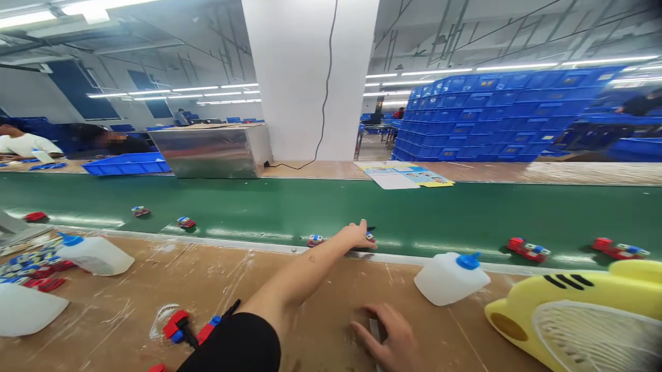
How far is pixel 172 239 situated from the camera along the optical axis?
1.607 ft

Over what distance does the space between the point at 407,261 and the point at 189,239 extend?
0.717 meters

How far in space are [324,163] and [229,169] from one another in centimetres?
68.7

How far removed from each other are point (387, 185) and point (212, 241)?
35.85 inches

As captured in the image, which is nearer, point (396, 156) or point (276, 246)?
point (276, 246)

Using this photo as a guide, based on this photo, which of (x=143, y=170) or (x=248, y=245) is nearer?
(x=248, y=245)

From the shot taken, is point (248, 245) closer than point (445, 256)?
No

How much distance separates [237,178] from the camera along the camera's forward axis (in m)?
1.001

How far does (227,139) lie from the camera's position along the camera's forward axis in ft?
2.731

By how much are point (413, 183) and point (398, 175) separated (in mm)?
111

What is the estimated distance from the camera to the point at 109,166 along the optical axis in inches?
39.50

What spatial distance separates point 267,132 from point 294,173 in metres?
0.464

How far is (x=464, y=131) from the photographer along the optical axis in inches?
53.52

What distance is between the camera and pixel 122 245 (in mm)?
447

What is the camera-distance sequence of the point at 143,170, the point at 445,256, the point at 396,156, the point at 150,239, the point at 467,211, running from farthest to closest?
the point at 396,156
the point at 467,211
the point at 143,170
the point at 150,239
the point at 445,256

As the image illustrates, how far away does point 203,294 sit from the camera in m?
0.344

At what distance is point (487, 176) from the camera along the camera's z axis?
4.033 ft

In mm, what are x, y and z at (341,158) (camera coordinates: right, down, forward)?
(73, -284, 1304)

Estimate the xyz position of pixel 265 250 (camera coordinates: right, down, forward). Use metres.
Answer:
(-0.206, 0.267, 0.486)

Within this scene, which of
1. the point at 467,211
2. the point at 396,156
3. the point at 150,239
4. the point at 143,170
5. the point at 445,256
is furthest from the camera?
the point at 396,156

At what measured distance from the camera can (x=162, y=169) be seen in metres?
1.028

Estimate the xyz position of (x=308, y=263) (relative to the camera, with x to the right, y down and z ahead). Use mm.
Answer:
(-43, 185, 295)

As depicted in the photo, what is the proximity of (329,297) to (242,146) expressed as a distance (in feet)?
3.139
